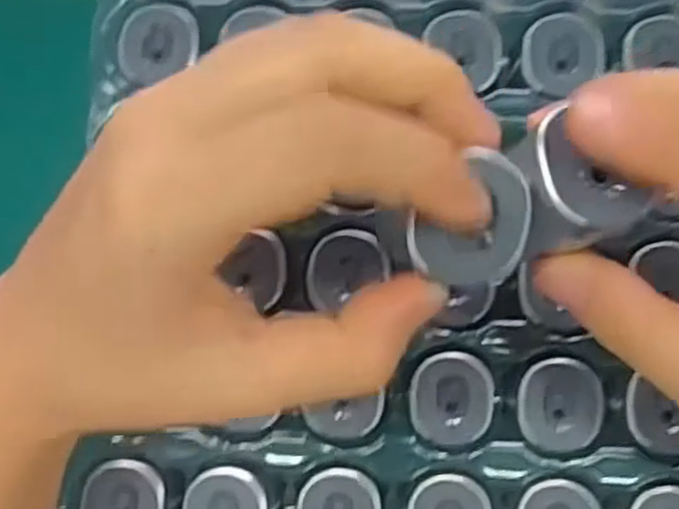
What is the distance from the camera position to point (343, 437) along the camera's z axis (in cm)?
25.3

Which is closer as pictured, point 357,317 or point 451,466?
point 357,317

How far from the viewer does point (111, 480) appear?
254 mm

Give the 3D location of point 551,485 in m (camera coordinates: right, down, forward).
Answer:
(0.069, 0.075, 0.251)

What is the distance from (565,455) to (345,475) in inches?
2.84

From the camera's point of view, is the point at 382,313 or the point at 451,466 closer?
the point at 382,313

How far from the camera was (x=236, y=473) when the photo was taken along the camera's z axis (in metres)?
0.251

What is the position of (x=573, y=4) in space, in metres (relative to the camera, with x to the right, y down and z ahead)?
(0.082, -0.088, 0.270)

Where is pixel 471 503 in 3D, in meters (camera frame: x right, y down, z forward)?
(0.043, 0.081, 0.252)

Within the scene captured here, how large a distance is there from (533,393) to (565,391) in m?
0.011

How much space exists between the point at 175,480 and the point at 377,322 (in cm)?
12.7

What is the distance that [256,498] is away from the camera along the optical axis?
0.248 meters

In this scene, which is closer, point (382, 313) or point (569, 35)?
point (382, 313)

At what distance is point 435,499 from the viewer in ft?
0.826

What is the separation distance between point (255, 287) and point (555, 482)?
0.117 meters

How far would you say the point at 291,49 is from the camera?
0.495 ft

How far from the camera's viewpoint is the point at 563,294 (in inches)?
7.30

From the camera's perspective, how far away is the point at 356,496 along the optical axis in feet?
0.829

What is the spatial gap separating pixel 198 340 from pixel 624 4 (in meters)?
0.200

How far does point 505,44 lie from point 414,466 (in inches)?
5.80

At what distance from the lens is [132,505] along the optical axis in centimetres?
25.4
